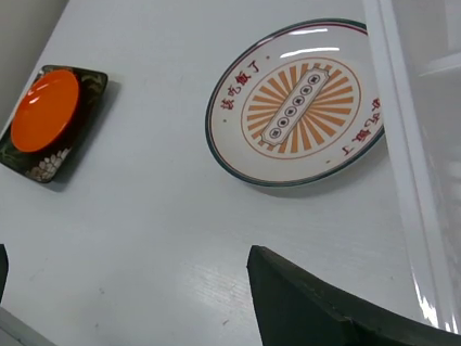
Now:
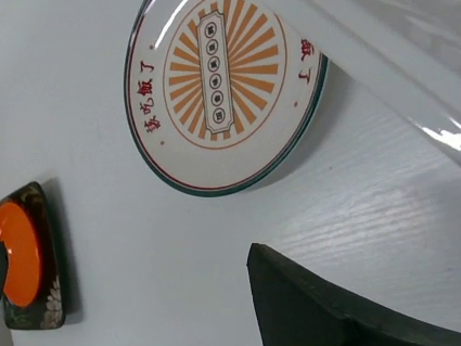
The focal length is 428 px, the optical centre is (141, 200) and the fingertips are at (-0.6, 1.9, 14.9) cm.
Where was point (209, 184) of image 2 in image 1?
[237, 167]
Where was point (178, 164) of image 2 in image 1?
[225, 141]
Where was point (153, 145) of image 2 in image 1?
[217, 117]
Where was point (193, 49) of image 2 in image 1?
[293, 81]
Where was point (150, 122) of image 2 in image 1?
[227, 101]
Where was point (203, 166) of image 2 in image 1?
[240, 154]
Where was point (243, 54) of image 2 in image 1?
[320, 110]
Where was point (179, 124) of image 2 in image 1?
[245, 118]
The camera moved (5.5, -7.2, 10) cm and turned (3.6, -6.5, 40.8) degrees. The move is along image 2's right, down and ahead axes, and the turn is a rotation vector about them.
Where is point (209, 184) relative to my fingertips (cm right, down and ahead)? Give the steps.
Same point in image 1: (237, 167)
Lens distortion: small
With the camera's turn undone = (237, 167) rotated by (-3.6, 6.5, -40.8) degrees = (247, 119)
Shift in y = 119 − 184 = -65 px
Pixels from centre = 119 − 200 = -81 px
Depth = (focal length × move down − pixels from centre × move ahead) ÷ shift = (428 × (-7.2) − (-81) × 10) ÷ (-65) = (-3081.6 − (-810)) ÷ (-65) = -2271.6 ÷ (-65) = 34.9 cm
Right of the camera = (x − centre x) × depth ÷ focal length = (209 − 141) × 34.9 ÷ 428 = 5.5 cm
Down from the camera = (y − centre y) × depth ÷ focal length = (184 − 200) × 34.9 ÷ 428 = -1.3 cm
From the fingertips = (right, down, depth) − fingertips = (5.5, -1.3, 34.9) − (-0.6, 1.9, 14.9) = (6.1, -3.2, 20.0) cm
Between the fingers? no
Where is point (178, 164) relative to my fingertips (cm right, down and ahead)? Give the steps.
Same point in image 1: (225, 141)
Lens distortion: small
With the camera's turn undone = (225, 141) rotated by (-3.6, 6.5, -40.8) degrees = (220, 107)
Shift in y = 107 − 164 = -57 px
Pixels from centre = 107 − 200 = -93 px
Depth = (focal length × move down − pixels from centre × move ahead) ÷ shift = (428 × (-7.2) − (-93) × 10) ÷ (-57) = (-3081.6 − (-930)) ÷ (-57) = -2151.6 ÷ (-57) = 37.7 cm
Right of the camera = (x − centre x) × depth ÷ focal length = (178 − 141) × 37.7 ÷ 428 = 3.3 cm
Down from the camera = (y − centre y) × depth ÷ focal length = (164 − 200) × 37.7 ÷ 428 = -3.2 cm
From the fingertips = (right, down, depth) − fingertips = (3.3, -3.2, 37.7) − (-0.6, 1.9, 14.9) = (3.9, -5.1, 22.8) cm
Between the fingers? no
